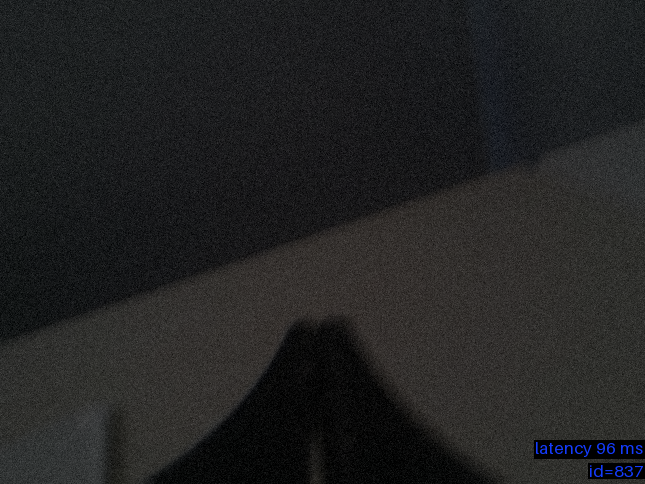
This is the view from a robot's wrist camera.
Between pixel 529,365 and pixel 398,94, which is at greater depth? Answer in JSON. {"result": "pixel 398,94"}
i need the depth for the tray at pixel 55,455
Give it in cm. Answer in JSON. {"result_cm": 45.9}
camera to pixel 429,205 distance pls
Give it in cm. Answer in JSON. {"result_cm": 70.0}
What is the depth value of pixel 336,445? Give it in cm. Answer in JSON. {"result_cm": 7.2}
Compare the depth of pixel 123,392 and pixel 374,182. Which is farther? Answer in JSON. {"result": "pixel 374,182"}
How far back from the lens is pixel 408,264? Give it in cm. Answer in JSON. {"result_cm": 57.8}
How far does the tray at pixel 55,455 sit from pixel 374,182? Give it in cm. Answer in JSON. {"result_cm": 67.9}
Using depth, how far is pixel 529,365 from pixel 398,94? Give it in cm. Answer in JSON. {"result_cm": 62.9}
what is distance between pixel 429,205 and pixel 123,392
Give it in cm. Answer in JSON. {"result_cm": 43.7}
